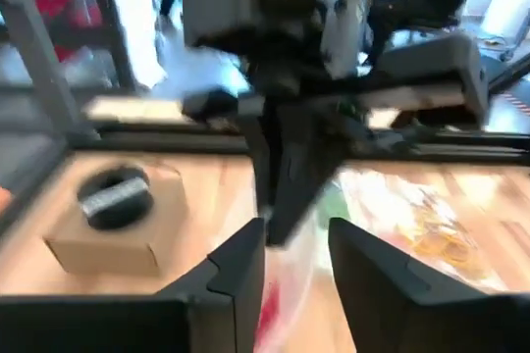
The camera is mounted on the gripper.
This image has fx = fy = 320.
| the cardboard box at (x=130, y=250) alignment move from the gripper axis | 14.5 centimeters to the left and 11.1 centimeters down |
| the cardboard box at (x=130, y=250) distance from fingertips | 24.5 centimeters |
